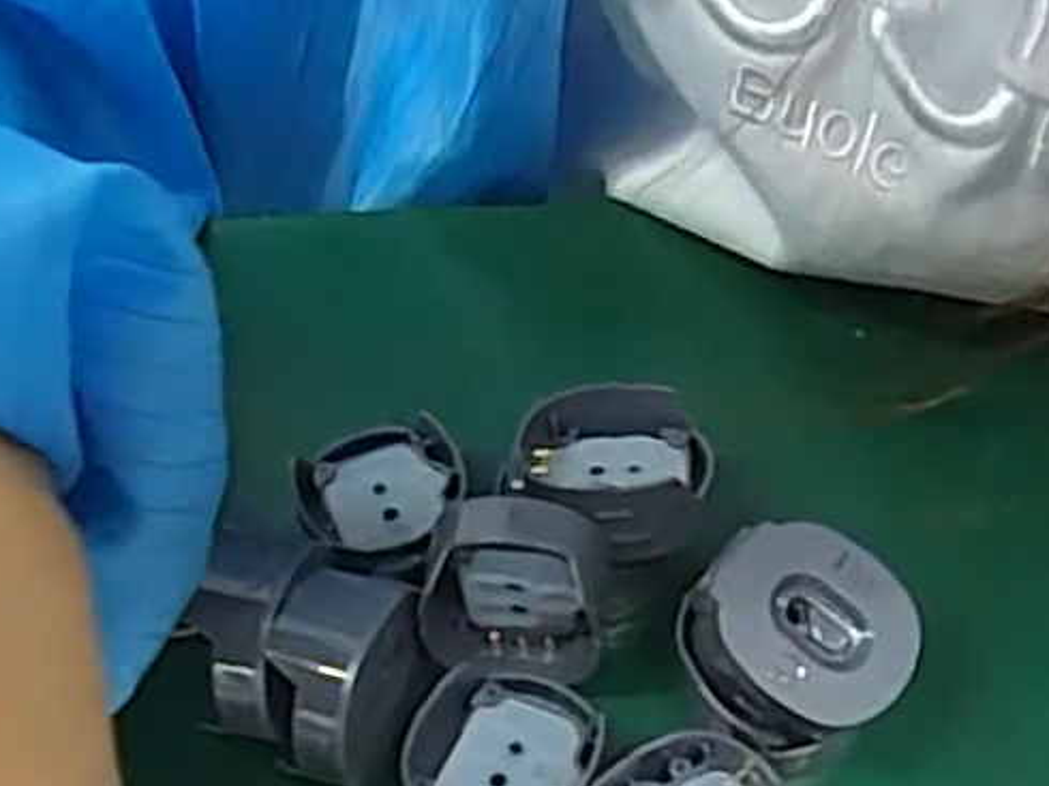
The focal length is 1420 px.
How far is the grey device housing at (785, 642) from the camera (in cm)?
19.2
